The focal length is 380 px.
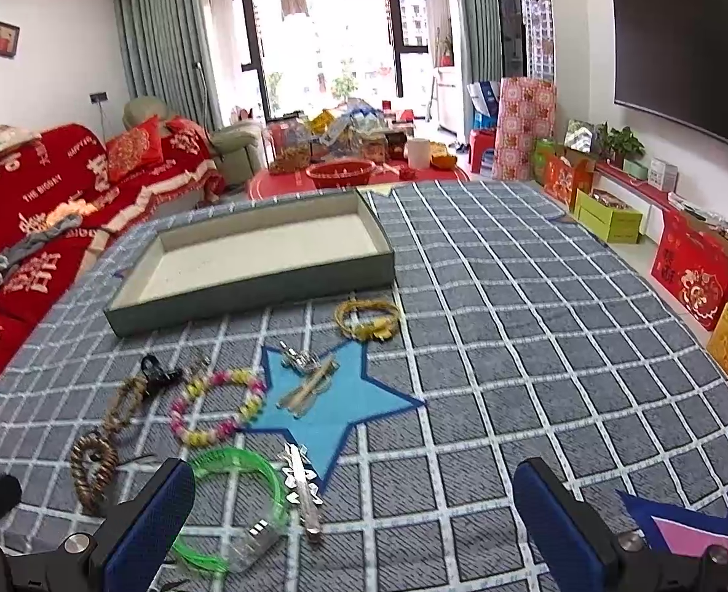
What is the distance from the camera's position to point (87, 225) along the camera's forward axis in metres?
1.125

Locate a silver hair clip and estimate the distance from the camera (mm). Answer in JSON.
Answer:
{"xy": [305, 488], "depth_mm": 182}

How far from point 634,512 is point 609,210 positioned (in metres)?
1.905

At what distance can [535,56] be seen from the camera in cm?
228.9

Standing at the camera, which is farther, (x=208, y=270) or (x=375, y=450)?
(x=208, y=270)

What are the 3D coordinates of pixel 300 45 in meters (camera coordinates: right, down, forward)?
(-0.738, -3.179, 3.953)

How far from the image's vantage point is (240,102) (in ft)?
13.507

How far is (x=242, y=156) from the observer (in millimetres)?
2448

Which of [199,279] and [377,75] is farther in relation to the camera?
[377,75]

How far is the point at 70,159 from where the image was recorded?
1.590 metres

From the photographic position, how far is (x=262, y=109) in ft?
14.285

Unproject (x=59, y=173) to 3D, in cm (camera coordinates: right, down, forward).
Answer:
(-161.6, -74.7, 148.1)

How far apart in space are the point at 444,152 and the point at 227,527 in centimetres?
125.2

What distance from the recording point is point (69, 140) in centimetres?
161.8

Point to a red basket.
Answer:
[342, 172]

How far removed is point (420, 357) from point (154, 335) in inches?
9.91

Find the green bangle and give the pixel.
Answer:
(234, 504)

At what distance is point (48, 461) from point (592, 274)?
54.5cm

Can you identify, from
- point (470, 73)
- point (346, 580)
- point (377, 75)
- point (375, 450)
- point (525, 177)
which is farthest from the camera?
point (377, 75)

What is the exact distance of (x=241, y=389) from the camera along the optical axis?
258mm
